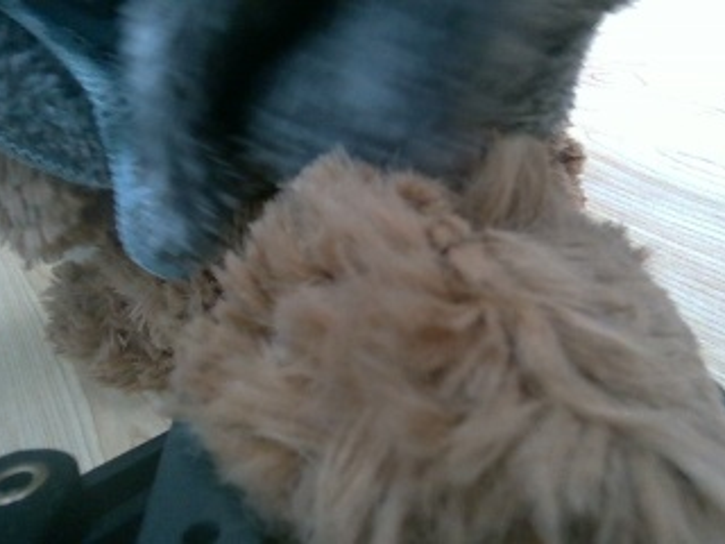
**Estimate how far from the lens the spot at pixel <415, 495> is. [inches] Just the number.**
2.0

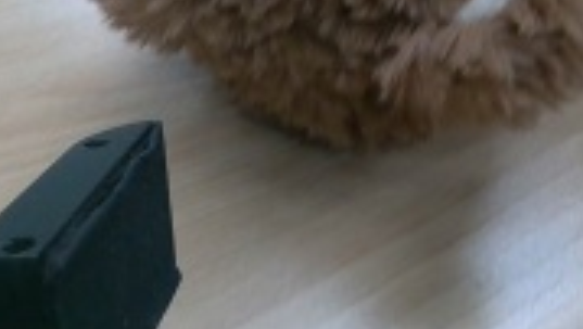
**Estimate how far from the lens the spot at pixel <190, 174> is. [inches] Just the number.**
8.7

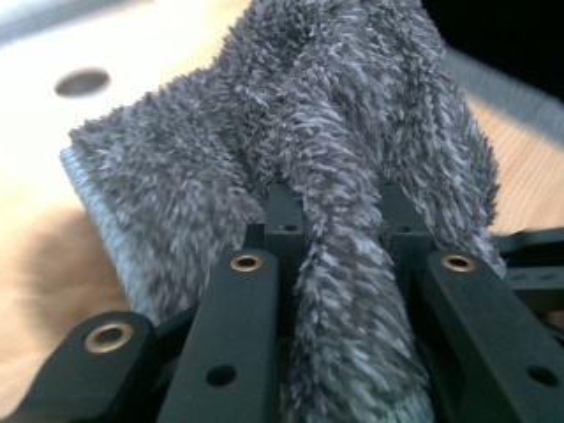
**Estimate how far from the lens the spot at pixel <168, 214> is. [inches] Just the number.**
5.0

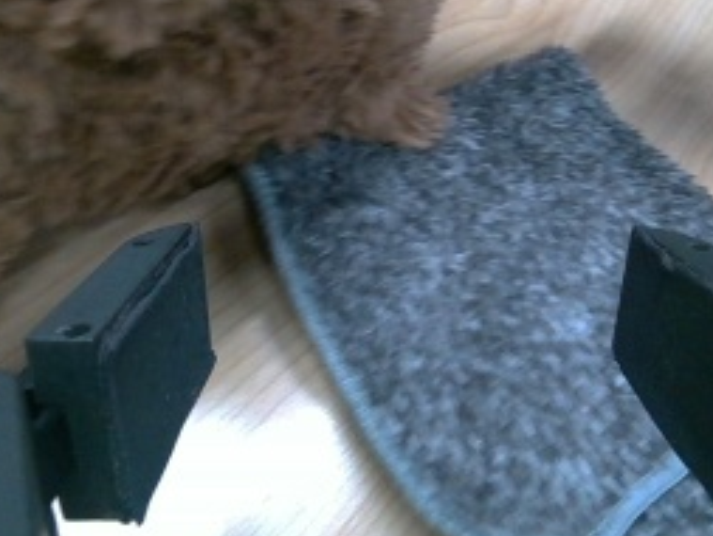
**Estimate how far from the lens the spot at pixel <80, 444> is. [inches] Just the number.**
3.0

